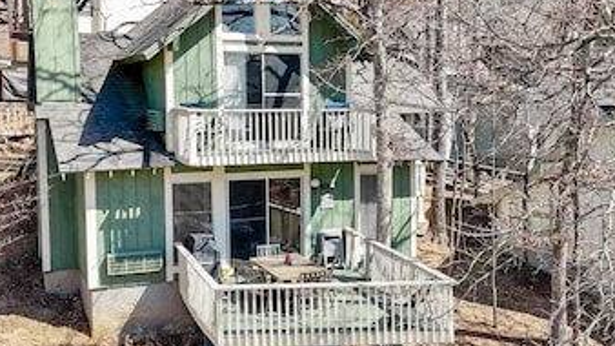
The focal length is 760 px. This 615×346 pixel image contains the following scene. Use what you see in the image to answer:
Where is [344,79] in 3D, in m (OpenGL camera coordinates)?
(0.69, 1.70, -13.68)

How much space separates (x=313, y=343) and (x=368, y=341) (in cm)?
77

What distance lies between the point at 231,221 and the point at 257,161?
1.70 m

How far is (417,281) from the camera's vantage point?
1058cm

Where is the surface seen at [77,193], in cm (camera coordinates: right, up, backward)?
(-413, -37, -1420)

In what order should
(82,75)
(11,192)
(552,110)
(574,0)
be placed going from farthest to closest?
(11,192)
(82,75)
(552,110)
(574,0)

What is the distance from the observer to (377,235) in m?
13.5

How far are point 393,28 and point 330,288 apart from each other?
7.33m

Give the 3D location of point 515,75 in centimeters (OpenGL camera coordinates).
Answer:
(327, 153, -1159)

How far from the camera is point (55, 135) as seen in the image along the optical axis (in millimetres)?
12950

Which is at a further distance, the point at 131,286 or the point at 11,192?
the point at 11,192

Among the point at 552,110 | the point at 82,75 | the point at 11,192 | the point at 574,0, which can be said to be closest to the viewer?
the point at 574,0

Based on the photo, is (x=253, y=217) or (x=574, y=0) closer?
(x=574, y=0)

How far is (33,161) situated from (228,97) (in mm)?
7379

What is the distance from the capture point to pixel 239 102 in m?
13.4

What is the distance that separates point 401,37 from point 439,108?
4905 millimetres

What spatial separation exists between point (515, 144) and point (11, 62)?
15.2m

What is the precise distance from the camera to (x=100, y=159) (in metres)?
12.6

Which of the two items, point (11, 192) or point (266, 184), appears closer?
point (266, 184)

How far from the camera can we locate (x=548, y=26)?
1205cm

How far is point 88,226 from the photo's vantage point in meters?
12.9

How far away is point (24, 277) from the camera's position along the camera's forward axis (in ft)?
51.7

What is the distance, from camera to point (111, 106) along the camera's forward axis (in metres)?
14.0
